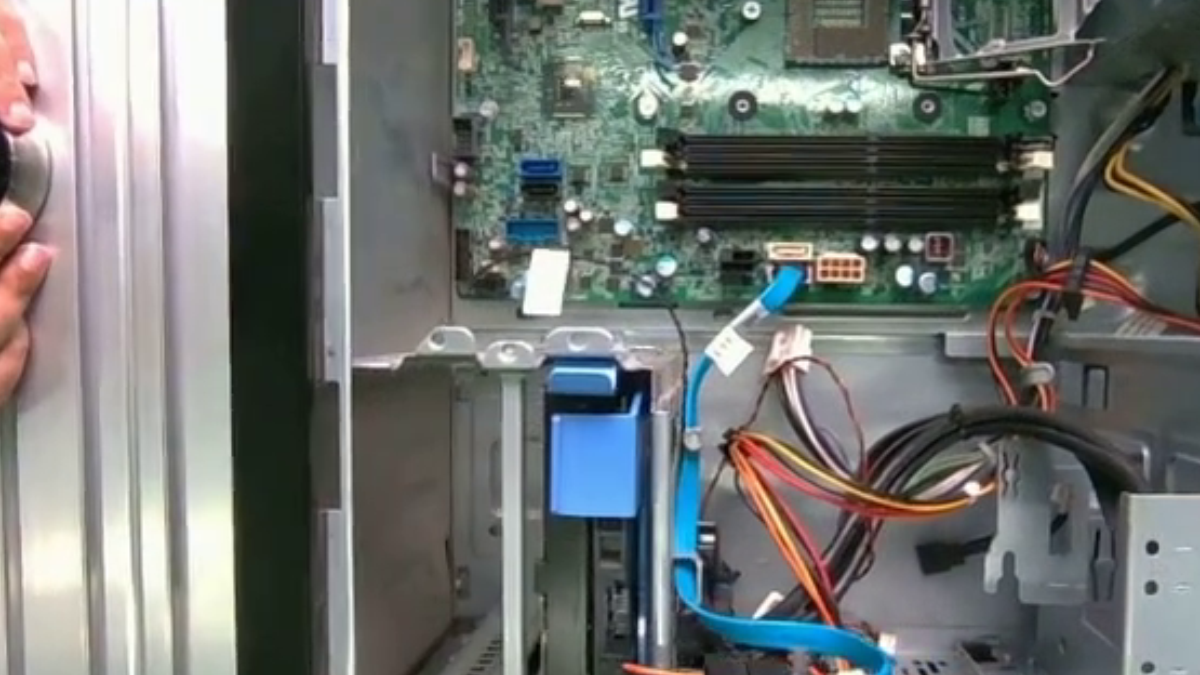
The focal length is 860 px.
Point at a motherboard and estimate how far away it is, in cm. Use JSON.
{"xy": [734, 65], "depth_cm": 34.7}
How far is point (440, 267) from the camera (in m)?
0.345
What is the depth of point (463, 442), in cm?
37.2
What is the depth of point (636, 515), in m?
0.220
